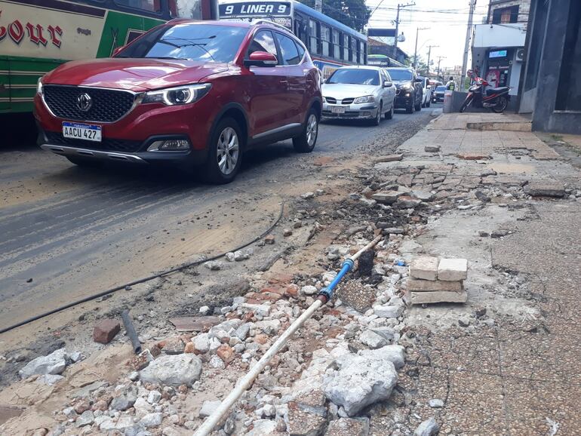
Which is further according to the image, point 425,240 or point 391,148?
point 391,148

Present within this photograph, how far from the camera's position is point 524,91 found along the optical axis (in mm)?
17234

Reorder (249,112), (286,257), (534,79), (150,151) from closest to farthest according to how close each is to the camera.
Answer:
(286,257), (150,151), (249,112), (534,79)

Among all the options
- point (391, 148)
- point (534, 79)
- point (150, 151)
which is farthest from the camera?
point (534, 79)

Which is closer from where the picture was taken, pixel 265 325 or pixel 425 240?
pixel 265 325

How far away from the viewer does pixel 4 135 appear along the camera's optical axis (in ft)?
29.8

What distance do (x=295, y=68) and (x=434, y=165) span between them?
263cm

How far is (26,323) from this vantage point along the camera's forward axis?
10.1 feet

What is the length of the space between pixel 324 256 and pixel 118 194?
2.57 metres

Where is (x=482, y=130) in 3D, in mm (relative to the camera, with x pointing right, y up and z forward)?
(4719, 2160, 13133)

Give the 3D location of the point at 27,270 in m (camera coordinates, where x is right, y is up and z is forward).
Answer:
(-1.85, -0.37, 3.77)

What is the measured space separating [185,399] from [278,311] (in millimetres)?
971

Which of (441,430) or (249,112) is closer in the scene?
(441,430)

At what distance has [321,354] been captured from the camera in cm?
272

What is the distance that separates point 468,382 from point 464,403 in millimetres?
160

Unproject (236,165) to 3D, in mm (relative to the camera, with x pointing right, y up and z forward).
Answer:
(-671, 652, 6648)

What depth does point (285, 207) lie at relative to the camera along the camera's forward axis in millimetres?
5605

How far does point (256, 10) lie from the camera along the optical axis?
1655 cm

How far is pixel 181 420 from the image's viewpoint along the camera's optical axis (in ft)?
7.36

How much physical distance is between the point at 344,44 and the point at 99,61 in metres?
17.8

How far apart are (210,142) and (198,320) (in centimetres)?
322

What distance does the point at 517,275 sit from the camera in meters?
3.55

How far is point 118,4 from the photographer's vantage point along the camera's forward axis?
360 inches
